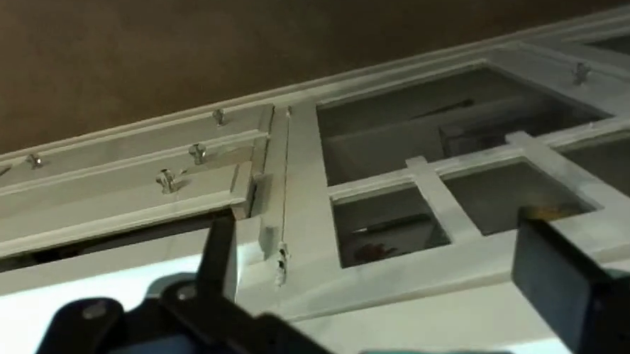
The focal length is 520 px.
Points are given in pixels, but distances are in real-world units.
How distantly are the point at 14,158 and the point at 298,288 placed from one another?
3.716 feet

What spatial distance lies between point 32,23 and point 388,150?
1.044m

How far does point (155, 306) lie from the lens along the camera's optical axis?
0.378 ft

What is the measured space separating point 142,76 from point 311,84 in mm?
461

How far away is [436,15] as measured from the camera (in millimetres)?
1332

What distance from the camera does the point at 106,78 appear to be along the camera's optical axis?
138.0 centimetres

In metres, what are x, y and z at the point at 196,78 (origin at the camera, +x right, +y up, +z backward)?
(-0.321, 0.266, -1.382)

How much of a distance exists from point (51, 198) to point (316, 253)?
525 millimetres

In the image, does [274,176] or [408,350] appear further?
[274,176]

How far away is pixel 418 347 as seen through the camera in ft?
1.087

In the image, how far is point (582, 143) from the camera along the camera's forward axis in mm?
634

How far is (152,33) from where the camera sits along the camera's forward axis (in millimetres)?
1336

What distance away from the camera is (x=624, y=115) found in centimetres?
64.9

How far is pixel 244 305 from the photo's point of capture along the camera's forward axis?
470 mm

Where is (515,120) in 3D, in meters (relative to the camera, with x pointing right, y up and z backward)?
(0.321, 0.092, -0.860)

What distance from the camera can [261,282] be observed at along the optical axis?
495 millimetres

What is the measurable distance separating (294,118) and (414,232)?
22.30 inches

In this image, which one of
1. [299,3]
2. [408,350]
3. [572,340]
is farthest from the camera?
[299,3]

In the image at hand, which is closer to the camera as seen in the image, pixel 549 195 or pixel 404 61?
pixel 549 195

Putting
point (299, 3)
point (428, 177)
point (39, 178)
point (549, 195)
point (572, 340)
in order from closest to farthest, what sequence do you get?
point (572, 340)
point (549, 195)
point (428, 177)
point (39, 178)
point (299, 3)

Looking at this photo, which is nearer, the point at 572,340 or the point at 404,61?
the point at 572,340

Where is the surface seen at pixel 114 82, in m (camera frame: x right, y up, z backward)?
(-0.547, 0.258, -1.384)

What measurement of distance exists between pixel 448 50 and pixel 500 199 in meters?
0.829
